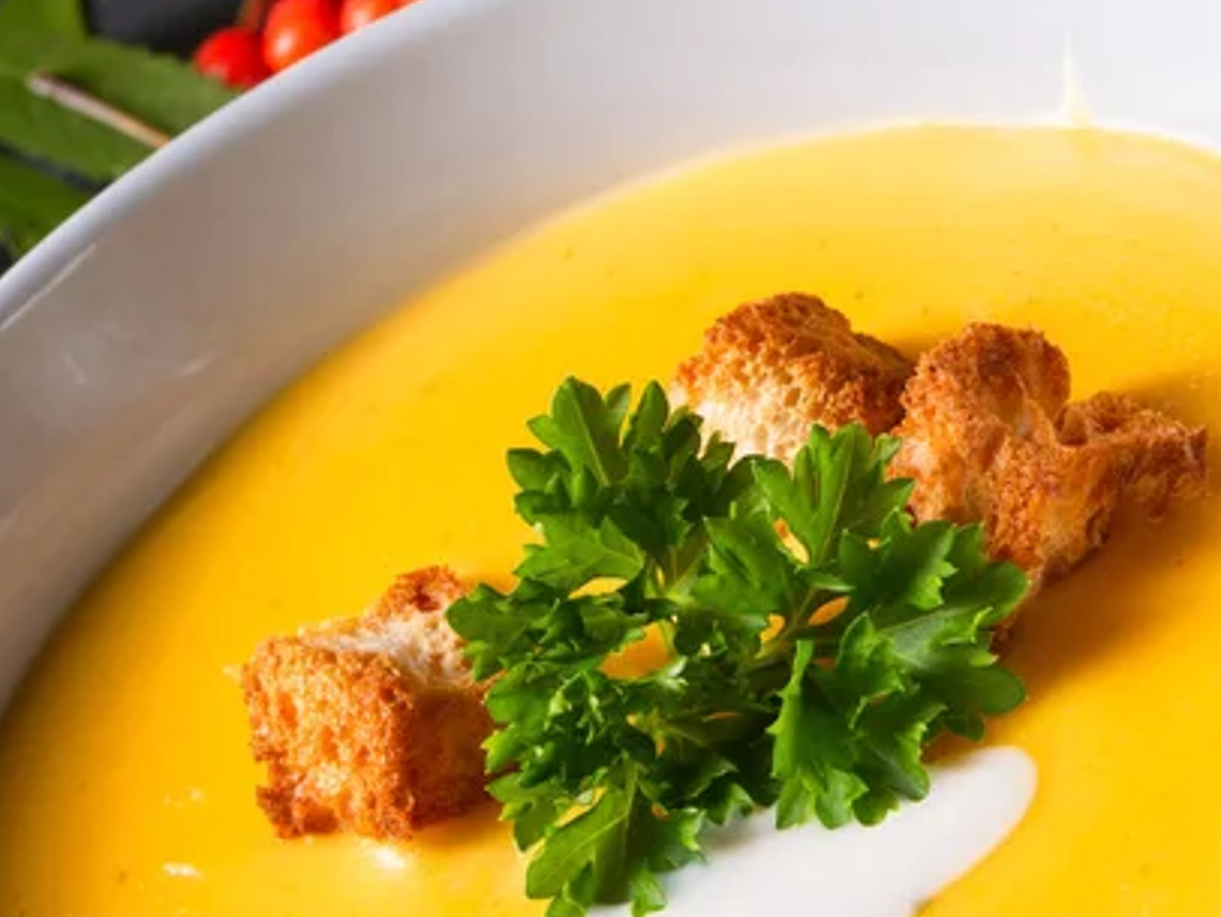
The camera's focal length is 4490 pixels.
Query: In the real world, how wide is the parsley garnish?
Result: 0.042 meters.
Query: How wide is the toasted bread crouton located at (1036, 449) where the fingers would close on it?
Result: 0.017 meters.
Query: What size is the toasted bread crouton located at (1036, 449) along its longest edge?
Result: 0.024 meters.
